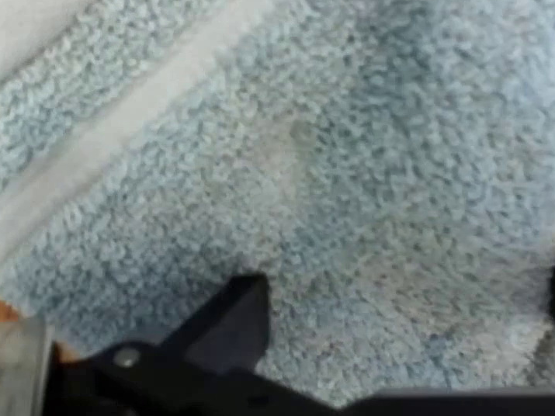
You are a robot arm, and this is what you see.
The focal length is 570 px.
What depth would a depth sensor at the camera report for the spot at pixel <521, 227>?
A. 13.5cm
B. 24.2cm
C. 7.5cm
A. 13.5cm
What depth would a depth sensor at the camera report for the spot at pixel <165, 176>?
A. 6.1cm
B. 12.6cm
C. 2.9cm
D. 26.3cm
B. 12.6cm
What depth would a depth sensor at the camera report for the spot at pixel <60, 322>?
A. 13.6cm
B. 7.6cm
A. 13.6cm
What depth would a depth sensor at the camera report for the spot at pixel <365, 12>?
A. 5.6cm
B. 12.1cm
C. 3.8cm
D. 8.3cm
B. 12.1cm
